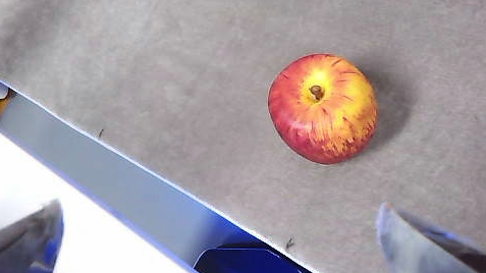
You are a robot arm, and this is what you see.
required lateral move for the apple at (x=323, y=108)	right
the apple at (x=323, y=108) approach depth from the fingertips (cm)	16
